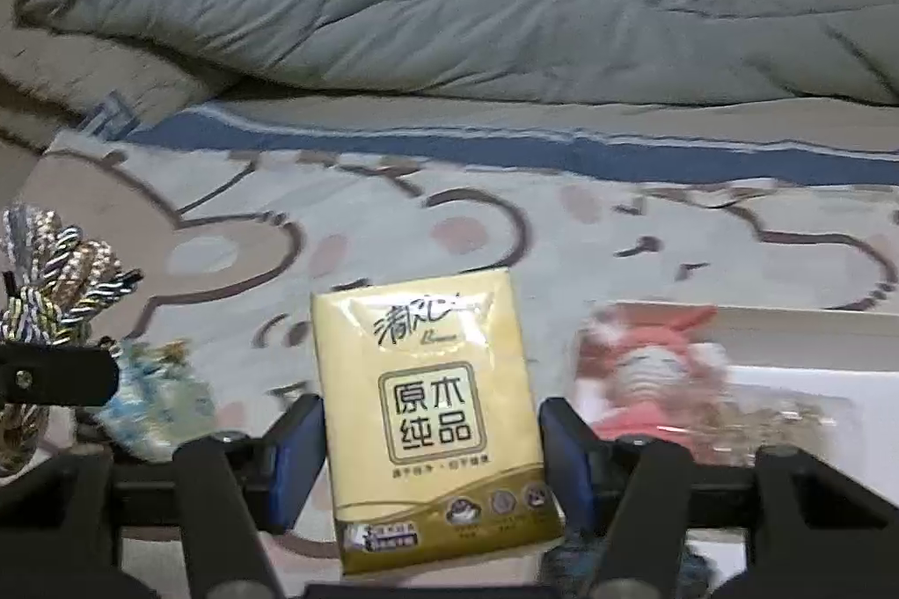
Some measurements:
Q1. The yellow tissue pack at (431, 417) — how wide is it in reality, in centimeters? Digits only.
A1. 4.3

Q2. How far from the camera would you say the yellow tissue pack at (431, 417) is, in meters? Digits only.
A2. 0.131

